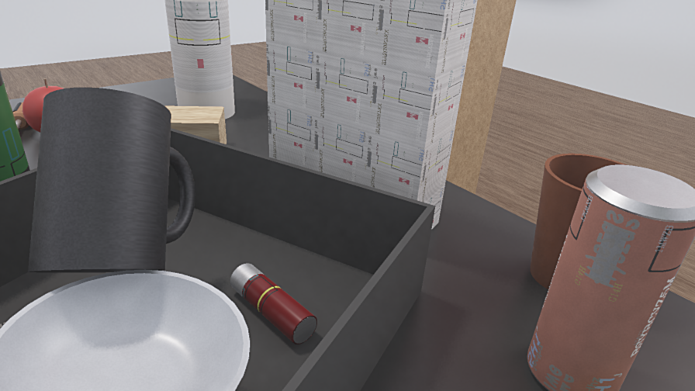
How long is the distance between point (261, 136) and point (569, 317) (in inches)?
17.30

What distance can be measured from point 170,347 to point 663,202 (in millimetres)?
247

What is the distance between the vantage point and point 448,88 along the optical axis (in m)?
0.358

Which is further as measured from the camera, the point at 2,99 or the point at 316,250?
the point at 2,99

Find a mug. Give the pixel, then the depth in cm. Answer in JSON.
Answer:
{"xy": [105, 184], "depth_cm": 23.9}

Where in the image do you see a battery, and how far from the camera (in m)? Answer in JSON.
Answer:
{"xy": [274, 303], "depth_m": 0.307}

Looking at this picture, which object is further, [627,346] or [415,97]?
[415,97]

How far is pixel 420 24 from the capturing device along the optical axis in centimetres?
32.2

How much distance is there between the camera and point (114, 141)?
244mm

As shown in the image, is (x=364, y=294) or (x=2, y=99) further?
(x=2, y=99)

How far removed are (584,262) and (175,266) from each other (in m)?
0.280

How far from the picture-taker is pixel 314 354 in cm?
20.5

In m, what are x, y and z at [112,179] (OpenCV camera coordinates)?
(-0.118, -0.008, 0.241)

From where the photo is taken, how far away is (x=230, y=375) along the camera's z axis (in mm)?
216

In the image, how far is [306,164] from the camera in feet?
1.415

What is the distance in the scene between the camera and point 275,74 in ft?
1.350

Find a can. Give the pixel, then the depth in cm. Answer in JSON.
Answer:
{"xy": [611, 277], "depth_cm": 23.3}

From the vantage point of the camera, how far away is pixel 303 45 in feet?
1.256

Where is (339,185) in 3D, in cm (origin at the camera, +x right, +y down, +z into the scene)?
(-0.6, -0.7, 34.9)

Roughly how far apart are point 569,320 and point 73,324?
25.6cm
